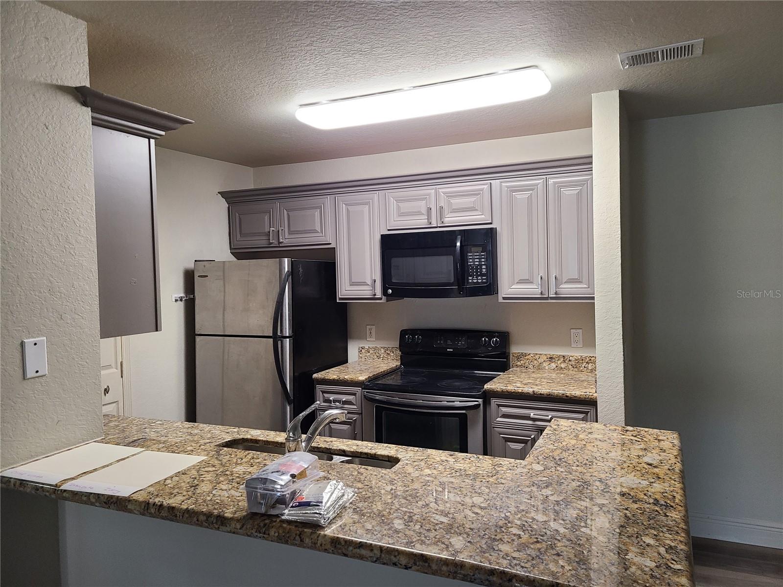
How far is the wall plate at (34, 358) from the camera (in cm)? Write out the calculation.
Edges: (34, 338), (35, 377)
True span ≈ 11.9 cm
Apparent span = √((35 - 34)² + (377 - 338)²) = 39 px
Focal length ≈ 590 px
Depth = focal length × true span / apparent span = 590 × 11.9 / 39 = 180.0 cm
